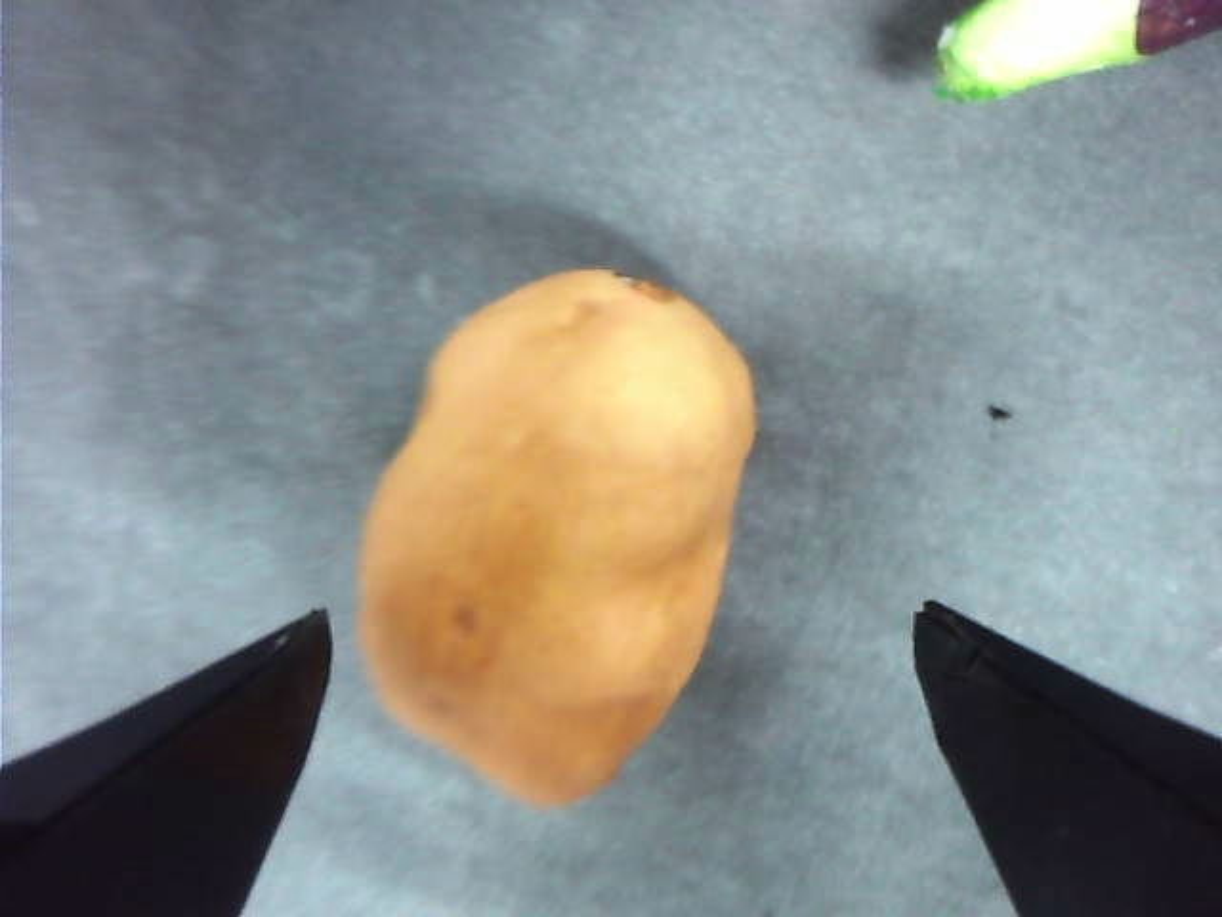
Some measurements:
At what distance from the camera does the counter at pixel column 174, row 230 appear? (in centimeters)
20.1
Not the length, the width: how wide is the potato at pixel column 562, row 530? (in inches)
2.4
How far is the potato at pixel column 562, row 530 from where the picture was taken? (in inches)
5.2
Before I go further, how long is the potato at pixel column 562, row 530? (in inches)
3.4
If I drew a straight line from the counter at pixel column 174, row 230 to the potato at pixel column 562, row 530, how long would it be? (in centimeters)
13.3
